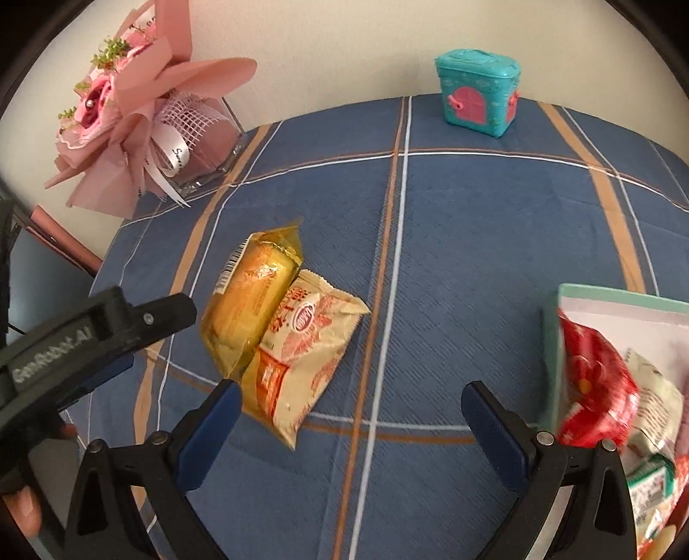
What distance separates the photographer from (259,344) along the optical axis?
0.485 ft

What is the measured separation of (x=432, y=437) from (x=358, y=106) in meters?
0.39

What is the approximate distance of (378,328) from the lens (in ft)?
0.54

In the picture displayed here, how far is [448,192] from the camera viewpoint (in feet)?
0.61

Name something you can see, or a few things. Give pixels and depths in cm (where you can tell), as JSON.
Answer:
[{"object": "mint-rimmed tray", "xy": [612, 300]}, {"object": "red pack", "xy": [597, 379]}, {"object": "yellow cake pack", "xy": [248, 302], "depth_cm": 15.4}, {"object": "flower bouquet", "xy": [142, 129]}, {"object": "teal toy box", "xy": [478, 97], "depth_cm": 17.4}]

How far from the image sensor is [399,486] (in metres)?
0.12

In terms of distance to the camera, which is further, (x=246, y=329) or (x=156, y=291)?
(x=156, y=291)

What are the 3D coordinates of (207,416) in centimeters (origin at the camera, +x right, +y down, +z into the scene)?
(-4.8, 3.8, 7.4)

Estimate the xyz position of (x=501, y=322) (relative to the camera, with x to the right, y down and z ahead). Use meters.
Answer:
(0.092, 0.011, 0.141)

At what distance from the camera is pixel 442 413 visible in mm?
133

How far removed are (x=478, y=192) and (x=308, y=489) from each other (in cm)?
24.5

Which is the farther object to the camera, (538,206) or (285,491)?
(538,206)

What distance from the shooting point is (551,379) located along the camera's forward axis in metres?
0.10

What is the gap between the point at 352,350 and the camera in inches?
6.43

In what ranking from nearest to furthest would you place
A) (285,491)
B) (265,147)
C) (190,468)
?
1. (190,468)
2. (285,491)
3. (265,147)

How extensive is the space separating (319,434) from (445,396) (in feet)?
0.26

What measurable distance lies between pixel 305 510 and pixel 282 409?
0.07 meters

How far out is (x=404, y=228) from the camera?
0.19 meters
